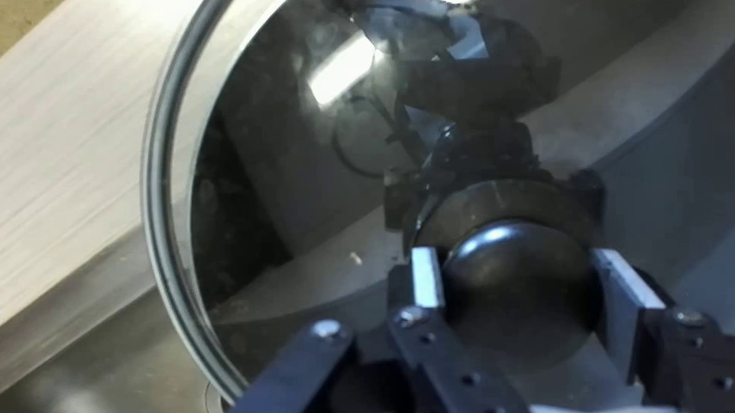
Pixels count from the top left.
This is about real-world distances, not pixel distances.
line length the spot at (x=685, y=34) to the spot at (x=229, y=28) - 16.0 centimeters.
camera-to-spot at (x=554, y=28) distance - 19.2 centimeters.
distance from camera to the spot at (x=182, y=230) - 22.9 centimeters.
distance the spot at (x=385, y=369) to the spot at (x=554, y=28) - 13.6 centimeters.
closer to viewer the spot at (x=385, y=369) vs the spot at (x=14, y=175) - The spot at (x=385, y=369).
